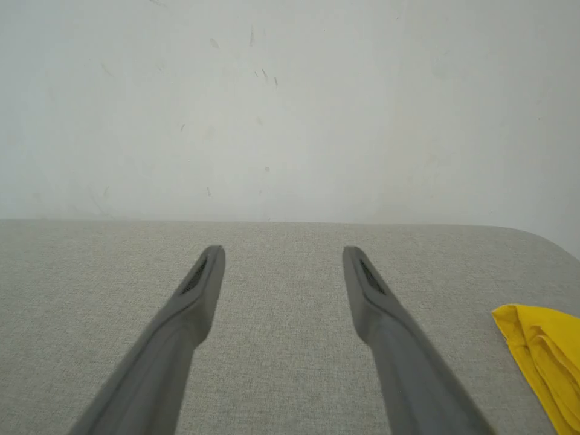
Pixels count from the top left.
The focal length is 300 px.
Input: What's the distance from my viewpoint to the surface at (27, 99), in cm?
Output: 54.7 cm
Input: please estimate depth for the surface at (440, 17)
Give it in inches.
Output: 16.5 in
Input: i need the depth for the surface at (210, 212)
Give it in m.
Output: 0.626 m
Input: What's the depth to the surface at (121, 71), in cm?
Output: 50.3 cm
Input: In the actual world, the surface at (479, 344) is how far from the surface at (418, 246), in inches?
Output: 6.0 in
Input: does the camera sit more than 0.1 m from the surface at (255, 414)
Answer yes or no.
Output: Yes
